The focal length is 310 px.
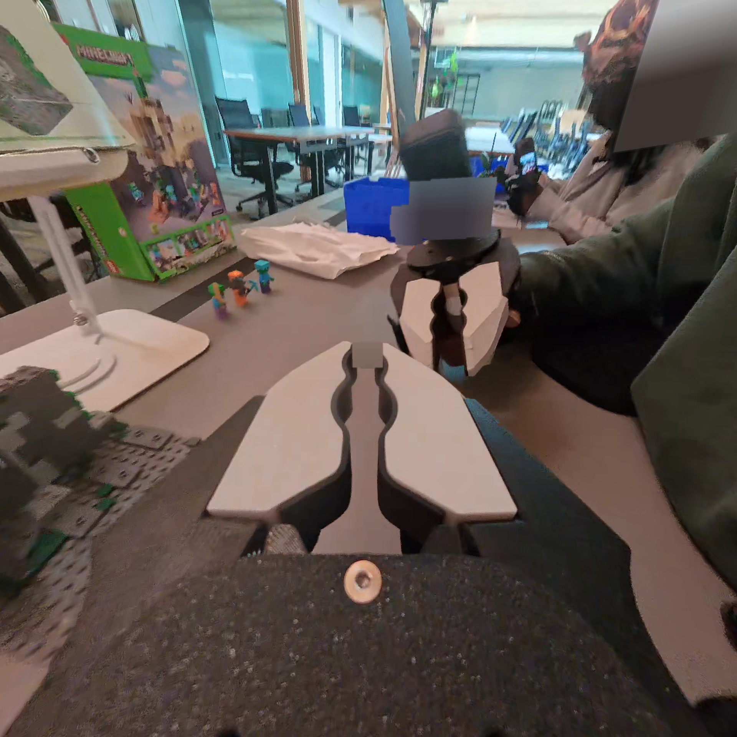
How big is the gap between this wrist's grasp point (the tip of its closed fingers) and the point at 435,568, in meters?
0.103

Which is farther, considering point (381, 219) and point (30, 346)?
point (381, 219)

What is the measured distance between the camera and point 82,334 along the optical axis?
34.0cm

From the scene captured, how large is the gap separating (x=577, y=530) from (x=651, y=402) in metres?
0.284

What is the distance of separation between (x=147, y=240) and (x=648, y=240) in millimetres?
625

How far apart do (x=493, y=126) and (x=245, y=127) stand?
3504mm

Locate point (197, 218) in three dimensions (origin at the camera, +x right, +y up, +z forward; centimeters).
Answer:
(-27.8, 24.3, 50.1)

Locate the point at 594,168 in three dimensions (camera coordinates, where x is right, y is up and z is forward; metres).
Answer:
(0.613, 0.542, 0.837)

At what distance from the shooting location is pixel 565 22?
3950 mm

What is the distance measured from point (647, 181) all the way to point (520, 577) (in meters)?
1.038

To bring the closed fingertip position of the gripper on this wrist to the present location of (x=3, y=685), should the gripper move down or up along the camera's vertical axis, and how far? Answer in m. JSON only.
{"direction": "down", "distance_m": 0.151}

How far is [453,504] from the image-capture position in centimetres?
6.5

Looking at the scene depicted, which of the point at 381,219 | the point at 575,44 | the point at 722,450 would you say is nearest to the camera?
the point at 722,450

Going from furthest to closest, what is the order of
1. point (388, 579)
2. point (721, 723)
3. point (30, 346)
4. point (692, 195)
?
1. point (30, 346)
2. point (692, 195)
3. point (721, 723)
4. point (388, 579)

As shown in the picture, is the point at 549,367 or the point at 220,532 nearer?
the point at 220,532

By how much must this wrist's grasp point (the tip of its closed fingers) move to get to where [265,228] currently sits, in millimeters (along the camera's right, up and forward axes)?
(-186, 244, 416)

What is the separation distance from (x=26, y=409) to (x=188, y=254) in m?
0.380

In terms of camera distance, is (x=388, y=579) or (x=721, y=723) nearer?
(x=388, y=579)

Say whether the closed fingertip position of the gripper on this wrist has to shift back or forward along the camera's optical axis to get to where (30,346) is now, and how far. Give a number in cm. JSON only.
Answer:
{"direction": "forward", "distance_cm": 17.9}

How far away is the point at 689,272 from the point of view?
1.029ft

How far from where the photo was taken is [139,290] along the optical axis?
44.5 cm

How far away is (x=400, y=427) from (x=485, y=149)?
2.594 meters

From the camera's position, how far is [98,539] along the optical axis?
0.184m

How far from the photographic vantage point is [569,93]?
424.3cm

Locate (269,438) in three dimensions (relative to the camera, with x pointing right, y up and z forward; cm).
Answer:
(-2.5, -1.8, 7.9)

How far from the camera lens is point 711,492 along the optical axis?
0.203 m

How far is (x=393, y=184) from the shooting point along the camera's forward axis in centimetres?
76.3
